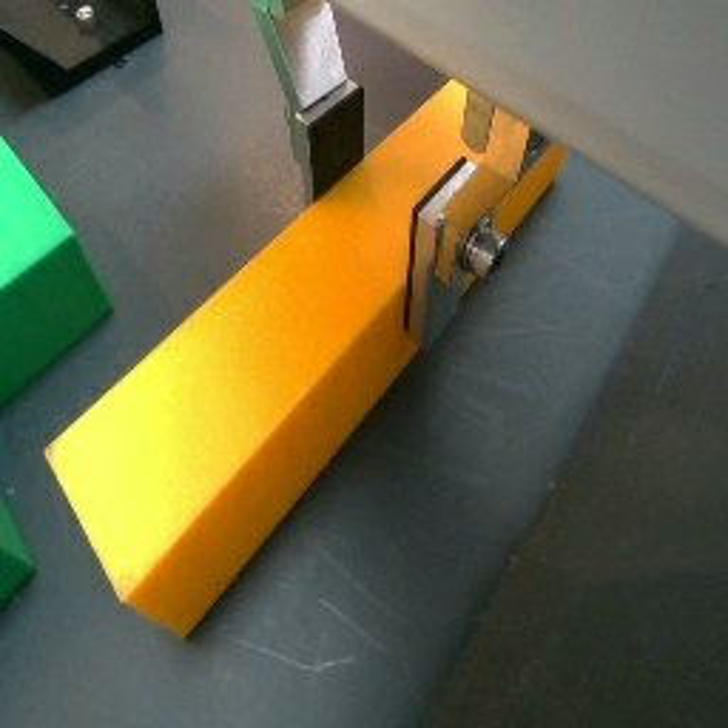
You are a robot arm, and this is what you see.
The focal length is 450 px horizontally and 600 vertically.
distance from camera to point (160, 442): 10 centimetres
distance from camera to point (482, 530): 13 centimetres
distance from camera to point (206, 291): 17 centimetres
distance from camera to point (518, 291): 17 centimetres
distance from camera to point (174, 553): 9 centimetres
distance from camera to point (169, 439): 10 centimetres
